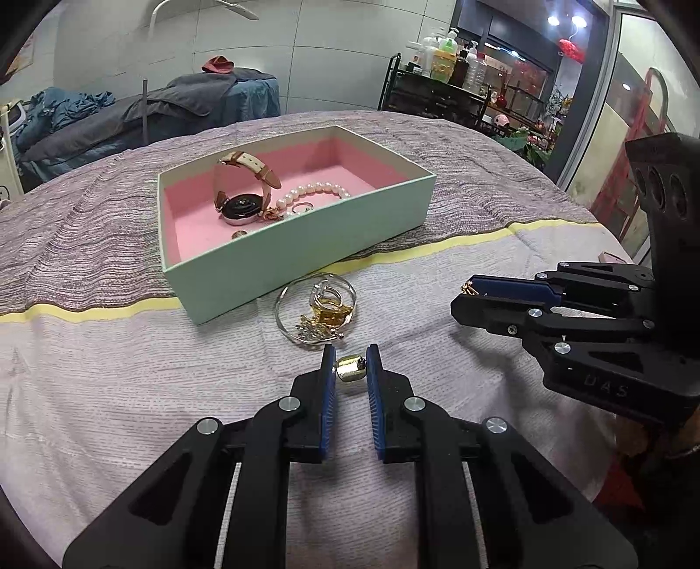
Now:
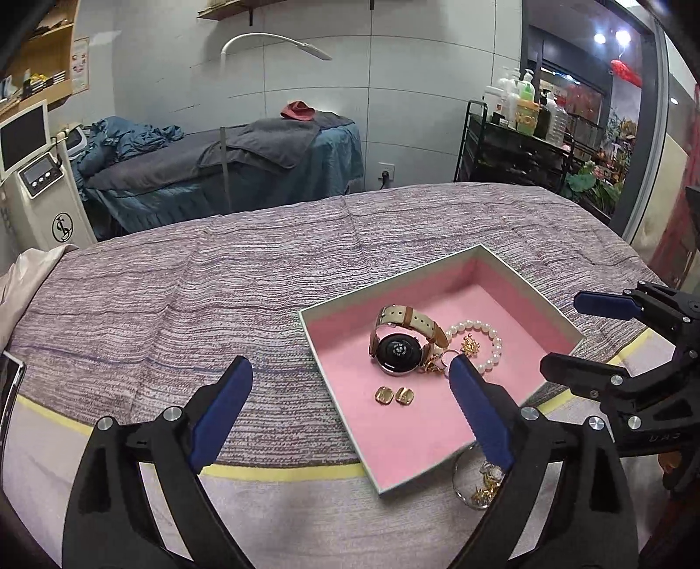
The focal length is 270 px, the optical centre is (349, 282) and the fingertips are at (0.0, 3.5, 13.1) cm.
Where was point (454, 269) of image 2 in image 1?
[310, 146]
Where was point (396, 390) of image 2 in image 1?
[233, 233]
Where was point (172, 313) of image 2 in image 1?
[75, 213]
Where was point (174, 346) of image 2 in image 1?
[71, 235]
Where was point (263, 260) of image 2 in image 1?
[154, 168]
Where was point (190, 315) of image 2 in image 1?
[89, 213]
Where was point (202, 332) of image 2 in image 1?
[93, 219]
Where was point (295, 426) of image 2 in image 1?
[141, 270]
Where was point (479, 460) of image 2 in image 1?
[308, 292]
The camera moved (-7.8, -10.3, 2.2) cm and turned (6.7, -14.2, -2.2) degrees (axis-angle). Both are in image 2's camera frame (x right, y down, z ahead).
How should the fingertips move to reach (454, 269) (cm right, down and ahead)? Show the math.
Match in image 1: (310, 146)
Lens distortion: too large to triangulate
Estimated depth ≈ 26.0 cm
Right of the camera ≈ 10.7 cm
Down from the camera ≈ -1.3 cm
Offset = (right, down, depth) - fingertips = (10.7, -1.3, 26.0) - (0.0, 3.5, 13.1) = (10.7, -4.8, 12.9) cm
If I closed now, would that point be between the fingertips? no
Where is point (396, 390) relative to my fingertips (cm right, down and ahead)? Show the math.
Match in image 1: (233, 233)
Lens distortion: too large to triangulate
Estimated depth ≈ 20.3 cm
Right of the camera ≈ 3.8 cm
Down from the camera ≈ 8.7 cm
Offset = (right, down, depth) - fingertips = (3.8, 8.7, 20.3) - (0.0, 3.5, 13.1) = (3.8, 5.2, 7.2) cm
If I closed now, would that point be between the fingertips? no
